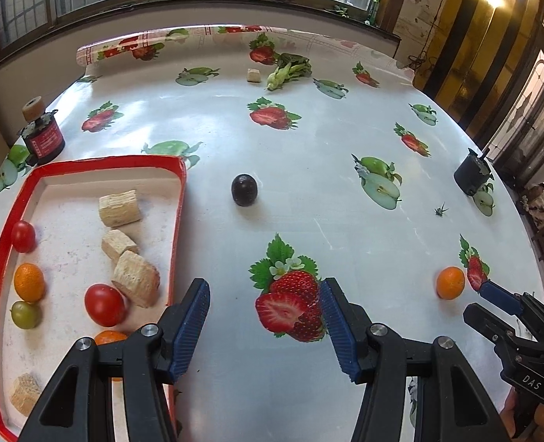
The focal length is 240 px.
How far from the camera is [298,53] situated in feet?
1.535

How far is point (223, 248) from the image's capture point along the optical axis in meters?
0.201

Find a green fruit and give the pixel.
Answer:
[25,314]

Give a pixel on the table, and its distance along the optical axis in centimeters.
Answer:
(315,168), 27.6 centimeters

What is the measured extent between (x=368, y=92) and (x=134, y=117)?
48.3 cm

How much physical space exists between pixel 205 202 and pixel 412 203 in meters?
0.254

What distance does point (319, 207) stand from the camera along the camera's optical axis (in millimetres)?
244

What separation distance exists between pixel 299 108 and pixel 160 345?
14.47 inches

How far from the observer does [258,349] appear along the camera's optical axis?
0.525 ft

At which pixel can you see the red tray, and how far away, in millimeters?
(81,165), 192 millimeters

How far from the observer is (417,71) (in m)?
1.075

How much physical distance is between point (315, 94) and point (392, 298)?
36.4 centimetres

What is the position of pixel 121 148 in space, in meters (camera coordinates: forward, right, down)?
(0.249, -0.188, -0.092)

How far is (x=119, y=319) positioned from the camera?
0.138 meters

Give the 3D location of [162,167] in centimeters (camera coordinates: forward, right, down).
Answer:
(21.6, -10.8, -5.4)

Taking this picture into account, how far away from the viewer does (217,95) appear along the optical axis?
342 millimetres

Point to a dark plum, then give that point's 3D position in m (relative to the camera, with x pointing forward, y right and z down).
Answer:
(244,188), at (0.214, -0.025, -0.029)

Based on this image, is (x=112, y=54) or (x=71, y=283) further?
(x=112, y=54)

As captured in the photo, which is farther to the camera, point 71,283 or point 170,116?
point 170,116

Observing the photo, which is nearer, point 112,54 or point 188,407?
point 188,407

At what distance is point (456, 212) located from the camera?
29.2 cm
